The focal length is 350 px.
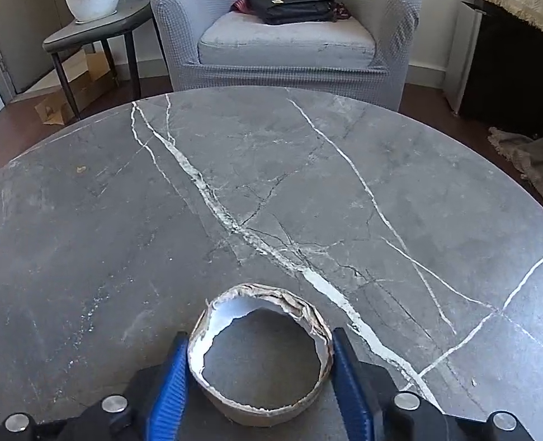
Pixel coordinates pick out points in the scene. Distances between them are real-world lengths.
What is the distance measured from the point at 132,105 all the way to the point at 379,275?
238 millimetres

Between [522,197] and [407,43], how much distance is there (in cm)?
75.8

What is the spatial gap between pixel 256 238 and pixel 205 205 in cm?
3.6

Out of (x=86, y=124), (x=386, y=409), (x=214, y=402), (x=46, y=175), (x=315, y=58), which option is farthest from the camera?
(x=315, y=58)

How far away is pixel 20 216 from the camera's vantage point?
18.2 cm

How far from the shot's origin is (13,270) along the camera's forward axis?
0.504 ft

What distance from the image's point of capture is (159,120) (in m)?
0.24

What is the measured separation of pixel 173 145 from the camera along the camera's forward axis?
8.59 inches

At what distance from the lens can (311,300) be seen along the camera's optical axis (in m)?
0.14

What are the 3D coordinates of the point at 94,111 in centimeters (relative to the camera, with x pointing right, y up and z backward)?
(-79.6, 51.2, -136.3)

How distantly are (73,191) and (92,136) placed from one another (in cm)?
6.5

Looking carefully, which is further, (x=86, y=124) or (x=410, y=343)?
(x=86, y=124)

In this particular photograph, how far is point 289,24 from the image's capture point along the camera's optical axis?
2.945 feet

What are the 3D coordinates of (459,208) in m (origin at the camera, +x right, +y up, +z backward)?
(0.106, 0.008, -0.173)

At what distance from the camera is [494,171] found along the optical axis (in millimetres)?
197

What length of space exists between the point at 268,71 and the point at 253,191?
2.575 ft

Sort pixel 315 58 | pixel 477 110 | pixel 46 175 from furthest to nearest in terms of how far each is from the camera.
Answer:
pixel 477 110 > pixel 315 58 > pixel 46 175

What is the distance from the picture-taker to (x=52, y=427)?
2.46 inches

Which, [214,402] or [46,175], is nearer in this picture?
[214,402]

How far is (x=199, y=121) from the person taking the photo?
237 mm

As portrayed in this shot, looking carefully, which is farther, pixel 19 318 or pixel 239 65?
pixel 239 65

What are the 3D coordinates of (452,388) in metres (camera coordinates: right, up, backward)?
(0.072, -0.064, -0.109)

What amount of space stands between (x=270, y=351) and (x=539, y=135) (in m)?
1.62
